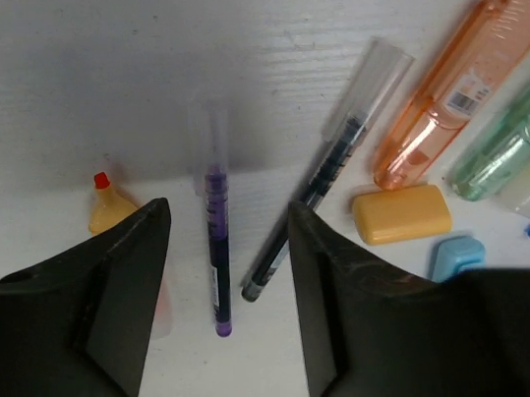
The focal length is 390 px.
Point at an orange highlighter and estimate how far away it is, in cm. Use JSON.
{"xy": [497, 35], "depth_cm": 13.5}
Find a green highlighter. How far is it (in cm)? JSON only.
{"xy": [529, 127], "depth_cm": 16.0}
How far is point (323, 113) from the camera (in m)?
0.156
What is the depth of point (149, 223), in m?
0.116
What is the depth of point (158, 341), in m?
0.226
